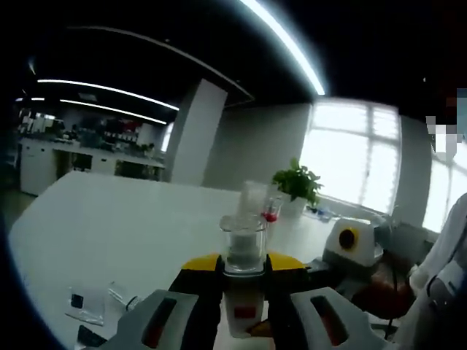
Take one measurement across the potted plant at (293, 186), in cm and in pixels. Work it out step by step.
Real size ~ 29.7 cm
Edges: (280, 170), (307, 202)
Size in pixels = sqrt((307 - 280)**2 + (202 - 170)**2) = 42 px
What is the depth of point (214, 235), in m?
0.41
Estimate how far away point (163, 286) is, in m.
0.17
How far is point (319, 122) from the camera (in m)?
2.30
